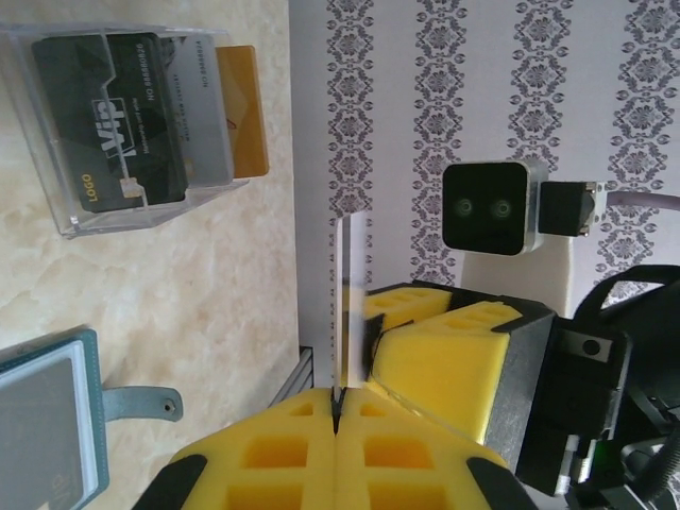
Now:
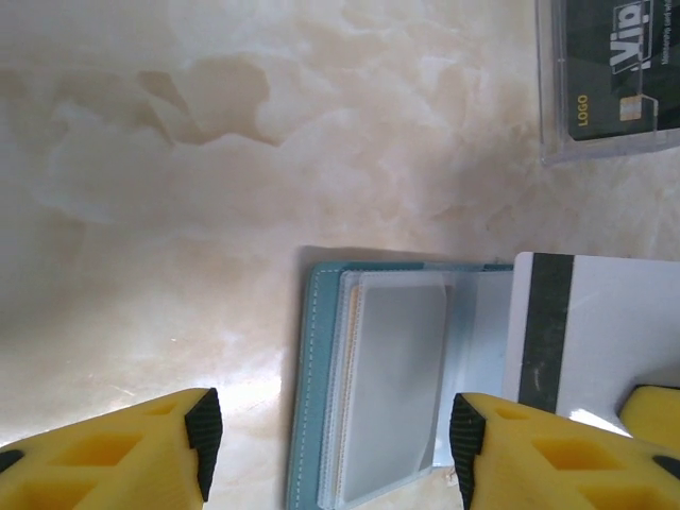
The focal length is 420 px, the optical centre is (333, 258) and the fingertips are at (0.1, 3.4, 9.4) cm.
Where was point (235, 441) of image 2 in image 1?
out of view
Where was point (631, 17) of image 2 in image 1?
[107, 111]
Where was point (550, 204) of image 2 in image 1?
[85, 270]
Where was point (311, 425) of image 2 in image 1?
out of view
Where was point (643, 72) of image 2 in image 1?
[127, 159]
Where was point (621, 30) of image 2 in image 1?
[103, 120]
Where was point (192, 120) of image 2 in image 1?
out of view
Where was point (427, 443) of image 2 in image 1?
out of view
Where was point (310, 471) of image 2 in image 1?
out of view
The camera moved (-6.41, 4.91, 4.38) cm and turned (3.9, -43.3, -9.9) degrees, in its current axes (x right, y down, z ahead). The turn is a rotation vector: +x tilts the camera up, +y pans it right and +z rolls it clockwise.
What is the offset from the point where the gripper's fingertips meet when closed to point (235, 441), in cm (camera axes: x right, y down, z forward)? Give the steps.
Same point in image 1: out of view, so can't triangulate
Estimated depth ≈ 14.9 cm
Right of the camera = (x - centre x) × depth / focal length = (235 - 333) × 14.9 / 420 = -3.5 cm
Down from the camera = (y - centre y) × depth / focal length = (441 - 258) × 14.9 / 420 = 6.5 cm
Offset = (right, down, depth) - fingertips = (-3.5, 6.5, 14.9) - (0.1, 3.4, 9.4) = (-3.6, 3.1, 5.5) cm
Is that point where the fingertips would close? no
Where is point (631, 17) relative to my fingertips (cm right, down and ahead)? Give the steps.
Same point in image 1: (107, 111)
Lens distortion: small
Corrected for the turn = (107, 111) rotated by (-3.9, 43.3, 9.9) degrees = (469, 146)
Disparity in x = 469 - 631 = -162 px
Pixels from centre = 469 - 333 = 136 px
Depth = (focal length × move right - pixels from centre × move ahead) / disparity = (420 × (-6.41) - 136 × 4.38) / (-162) = (-2692.2 - 595.68) / (-162) = -3287.88 / (-162) = 20.3 cm
Right of the camera ≈ 14.6 cm
Down from the camera ≈ -11.8 cm
Offset = (right, down, depth) - fingertips = (14.6, -11.8, 20.3) - (0.1, 3.4, 9.4) = (14.5, -15.2, 10.9) cm
Is that point where the fingertips would close? no
